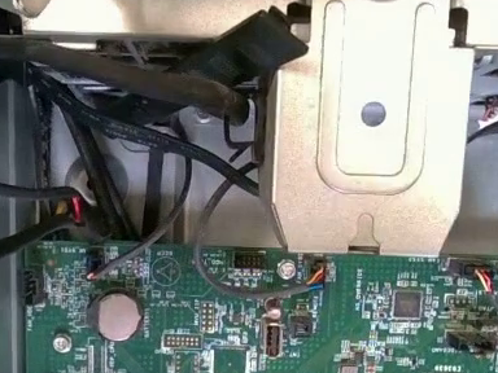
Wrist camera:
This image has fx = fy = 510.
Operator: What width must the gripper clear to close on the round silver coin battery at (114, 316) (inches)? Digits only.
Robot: 0.9
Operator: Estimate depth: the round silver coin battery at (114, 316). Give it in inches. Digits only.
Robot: 8.4
